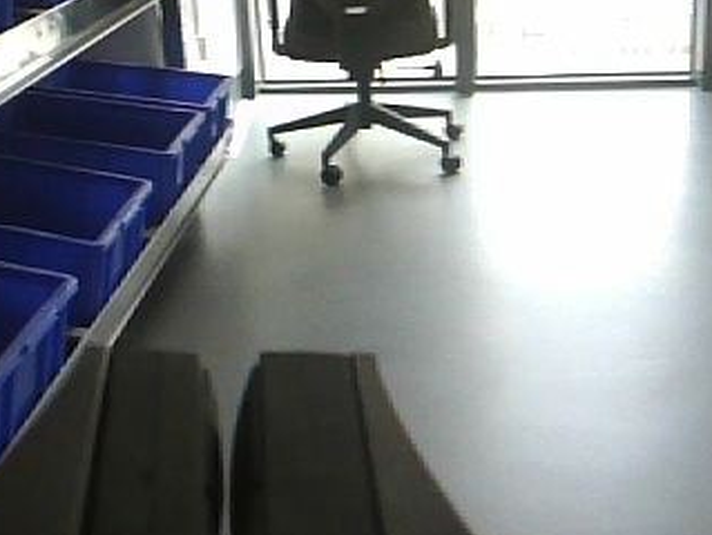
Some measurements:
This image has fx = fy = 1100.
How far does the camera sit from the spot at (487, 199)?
It's about 123.1 in away.

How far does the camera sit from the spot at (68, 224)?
It's about 83.1 in away.

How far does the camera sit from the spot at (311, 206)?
It's about 122.8 in away.

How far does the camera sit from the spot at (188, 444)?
It's about 4.0 in away.

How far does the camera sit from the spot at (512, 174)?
It's about 130.5 in away.

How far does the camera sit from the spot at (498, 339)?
It's about 91.0 in away.

